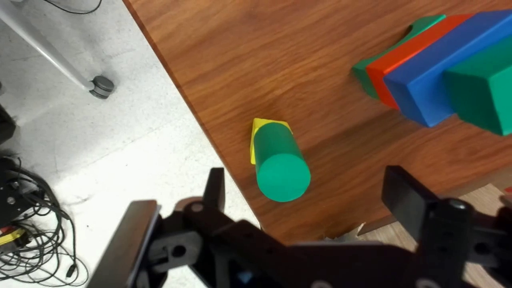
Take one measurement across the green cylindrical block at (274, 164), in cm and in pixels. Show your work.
Physical size ~ 2.6 cm
Opposite edges: (256, 173), (300, 152)
Size in the image = sqrt((300 - 256)**2 + (173 - 152)**2) = 49 px
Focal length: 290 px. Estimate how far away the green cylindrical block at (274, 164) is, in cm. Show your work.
Distance = focal length * physical size / size in the image = 290 * 2.6 / 49 = 15.4 cm
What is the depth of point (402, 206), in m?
0.141
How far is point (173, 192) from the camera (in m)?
1.078
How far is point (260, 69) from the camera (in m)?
0.223
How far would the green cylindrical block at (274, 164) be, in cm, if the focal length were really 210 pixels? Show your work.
Distance = focal length * physical size / size in the image = 210 * 2.6 / 49 = 11.1 cm
